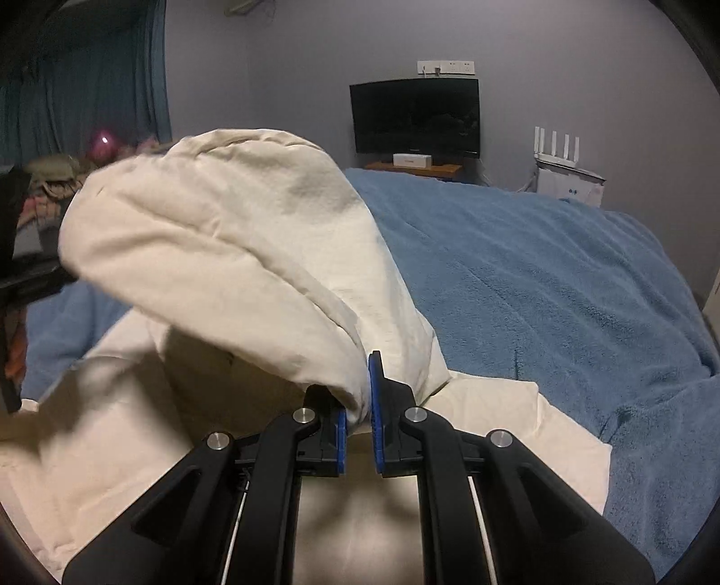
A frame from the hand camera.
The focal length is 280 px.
How much deeper does the surface at <374, 531> sit in the image than the surface at <184, 282>? Answer in centimeters. Reply in plain English.
Answer:
Depth difference is 4.5 cm.
The surface at <161, 297> is less than 2.7 cm from camera, true?
Answer:
nope
Quick one: the surface at <373, 402> nearer the lens than the surface at <217, 78>?
Answer:
yep
camera to the surface at <180, 103> distance pls
Answer in centimeters. Reply in plain English.
Answer:
128.5 cm from the camera.
Give the depth of the surface at <518, 114> relative to the camera. Answer in centimeters. Reply in plain English.
Answer:
I'd estimate 101.6 cm.
I want to know how far the surface at <518, 114> is from the surface at <184, 282>. Answer in centimeters. Reply in plain English.
Answer:
I'd say 157.3 cm.
